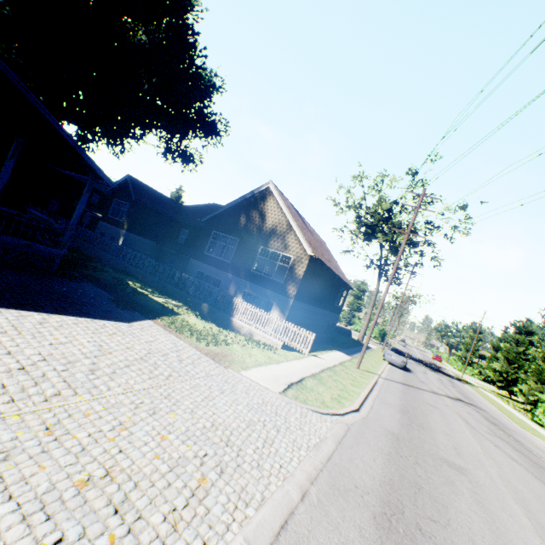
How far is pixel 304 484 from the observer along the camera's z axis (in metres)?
4.66

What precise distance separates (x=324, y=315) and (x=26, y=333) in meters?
23.0

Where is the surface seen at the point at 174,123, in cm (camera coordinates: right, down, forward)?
(-1164, -1784, 3253)

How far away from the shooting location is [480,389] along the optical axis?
35750 millimetres

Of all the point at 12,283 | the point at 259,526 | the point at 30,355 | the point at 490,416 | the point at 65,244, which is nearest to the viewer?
the point at 259,526

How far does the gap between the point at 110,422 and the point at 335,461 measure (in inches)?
175

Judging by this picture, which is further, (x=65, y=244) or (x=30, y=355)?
(x=65, y=244)

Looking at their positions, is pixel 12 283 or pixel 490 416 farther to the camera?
pixel 490 416

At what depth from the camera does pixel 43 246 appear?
10812 mm

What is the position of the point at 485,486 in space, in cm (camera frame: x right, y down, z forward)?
(584, 586, 746)

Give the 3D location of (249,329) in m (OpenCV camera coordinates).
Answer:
(-1.45, 3.50, 16.83)

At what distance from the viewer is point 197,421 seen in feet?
17.1

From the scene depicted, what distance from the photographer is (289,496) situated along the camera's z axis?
168 inches

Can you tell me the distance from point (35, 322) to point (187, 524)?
20.5 ft

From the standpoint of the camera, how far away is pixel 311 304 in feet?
72.8

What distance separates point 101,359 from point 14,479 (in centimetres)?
345

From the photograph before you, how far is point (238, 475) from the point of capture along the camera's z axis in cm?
425

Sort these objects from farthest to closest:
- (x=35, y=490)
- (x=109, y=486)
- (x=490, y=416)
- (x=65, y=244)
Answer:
(x=490, y=416)
(x=65, y=244)
(x=109, y=486)
(x=35, y=490)

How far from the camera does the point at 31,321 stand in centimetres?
668

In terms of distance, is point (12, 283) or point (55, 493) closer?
point (55, 493)

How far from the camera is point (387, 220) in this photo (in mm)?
33438

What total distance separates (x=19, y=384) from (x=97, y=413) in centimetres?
135

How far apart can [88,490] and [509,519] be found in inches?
345
